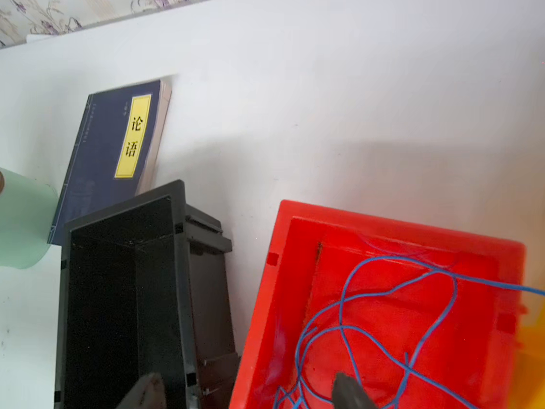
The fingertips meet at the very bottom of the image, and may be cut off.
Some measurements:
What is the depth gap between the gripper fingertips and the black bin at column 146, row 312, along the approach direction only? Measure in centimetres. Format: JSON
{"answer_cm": 17.1}
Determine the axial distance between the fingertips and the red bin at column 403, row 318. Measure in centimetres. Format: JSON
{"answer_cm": 10.6}
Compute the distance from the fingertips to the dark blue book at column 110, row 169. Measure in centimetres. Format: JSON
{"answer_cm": 32.3}
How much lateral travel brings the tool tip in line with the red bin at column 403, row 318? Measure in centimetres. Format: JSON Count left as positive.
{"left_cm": -10.9}
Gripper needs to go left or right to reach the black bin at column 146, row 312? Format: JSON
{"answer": "left"}
